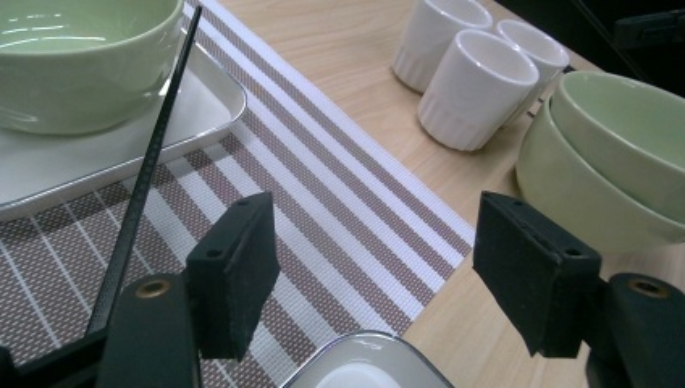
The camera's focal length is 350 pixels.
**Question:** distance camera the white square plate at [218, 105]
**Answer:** 22.5 centimetres

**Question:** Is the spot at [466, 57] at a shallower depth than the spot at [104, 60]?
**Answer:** No

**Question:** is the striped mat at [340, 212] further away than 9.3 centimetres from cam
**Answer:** Yes

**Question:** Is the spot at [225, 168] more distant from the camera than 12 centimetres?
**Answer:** Yes

